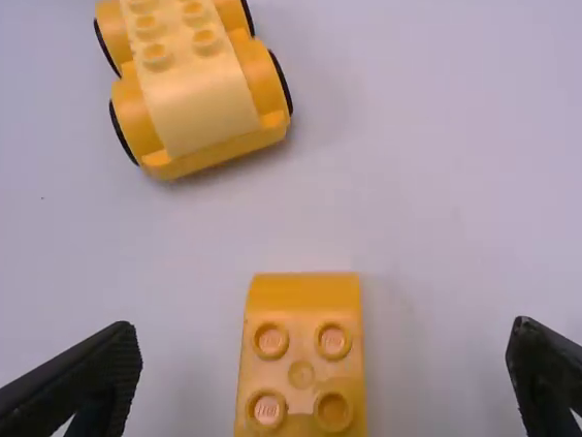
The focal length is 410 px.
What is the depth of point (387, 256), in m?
0.135
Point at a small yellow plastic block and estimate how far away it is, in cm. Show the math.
Pixel: (300, 385)
Edges: (240, 355), (363, 355)
Size in pixels = 363 - 240 = 123 px
Actual size ≈ 2.9 cm
Distance = focal length · actual size / size in pixels = 410 · 2.9 / 123 = 9.7 cm
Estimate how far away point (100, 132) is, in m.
0.166
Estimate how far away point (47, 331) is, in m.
0.128
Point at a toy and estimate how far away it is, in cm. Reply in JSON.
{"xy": [201, 96], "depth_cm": 12.6}
